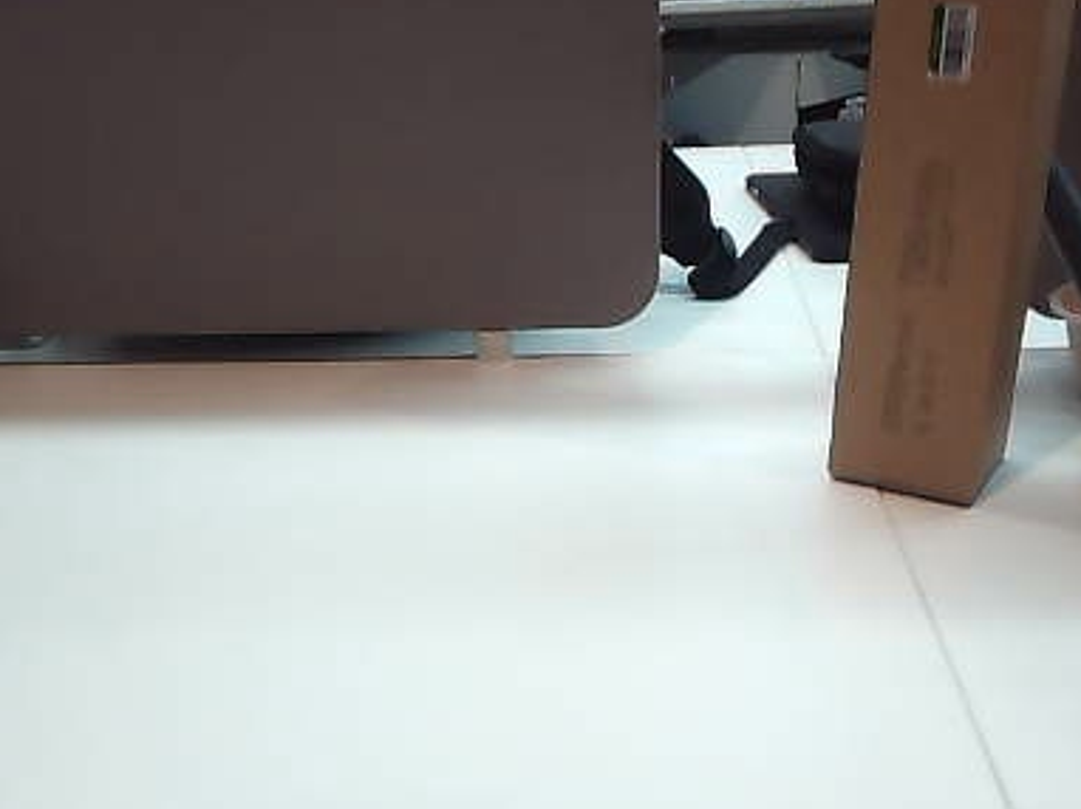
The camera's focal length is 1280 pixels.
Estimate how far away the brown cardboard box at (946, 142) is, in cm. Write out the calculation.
Actual size ≈ 7.3 cm
Endpoints: (867, 132), (1047, 156)
Apparent size = √((1047 - 867)² + (156 - 132)²) = 182 px
Distance from the camera = focal length × actual size / apparent size = 1280 × 7.3 / 182 = 51.3 cm
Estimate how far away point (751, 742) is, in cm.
42.3
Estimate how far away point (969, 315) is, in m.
0.55
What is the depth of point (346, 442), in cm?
68.1
